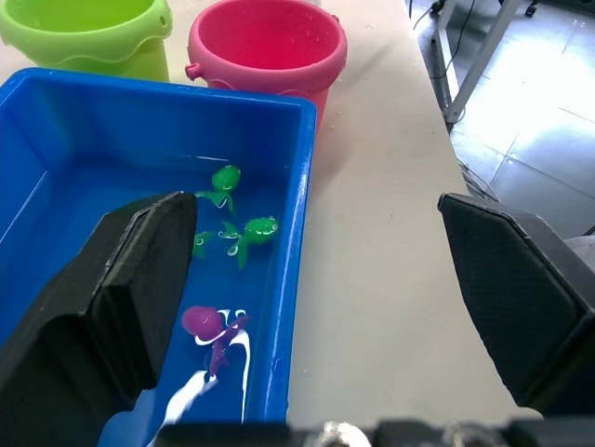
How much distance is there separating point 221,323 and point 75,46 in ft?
0.65

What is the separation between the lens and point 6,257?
0.21 m

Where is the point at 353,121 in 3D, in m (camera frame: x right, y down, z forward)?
(0.055, -0.097, 0.356)

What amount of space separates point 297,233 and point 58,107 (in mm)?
186

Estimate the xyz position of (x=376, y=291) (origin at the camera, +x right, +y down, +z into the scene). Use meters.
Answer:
(0.054, 0.047, 0.248)

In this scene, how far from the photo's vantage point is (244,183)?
0.27 meters

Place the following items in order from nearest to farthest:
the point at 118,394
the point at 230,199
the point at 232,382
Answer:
the point at 118,394, the point at 232,382, the point at 230,199

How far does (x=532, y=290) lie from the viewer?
65 mm

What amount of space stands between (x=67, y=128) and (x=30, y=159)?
33mm

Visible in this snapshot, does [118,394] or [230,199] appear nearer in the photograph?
[118,394]

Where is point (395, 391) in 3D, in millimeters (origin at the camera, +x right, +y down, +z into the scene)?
(56, 97, 206)

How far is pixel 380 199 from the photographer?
0.987ft

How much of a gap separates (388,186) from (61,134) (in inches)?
9.81

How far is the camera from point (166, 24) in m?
0.27

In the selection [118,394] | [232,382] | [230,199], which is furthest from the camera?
[230,199]

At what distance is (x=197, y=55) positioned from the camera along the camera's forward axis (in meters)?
0.24

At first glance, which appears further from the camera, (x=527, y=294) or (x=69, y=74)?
(x=69, y=74)

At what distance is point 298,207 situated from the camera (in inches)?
7.57

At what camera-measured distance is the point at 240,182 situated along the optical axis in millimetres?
267

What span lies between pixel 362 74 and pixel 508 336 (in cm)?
38.6

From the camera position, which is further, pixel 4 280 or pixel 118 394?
pixel 4 280

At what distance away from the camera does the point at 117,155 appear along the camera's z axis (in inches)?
10.59

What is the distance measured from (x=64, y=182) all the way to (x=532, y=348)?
0.936ft
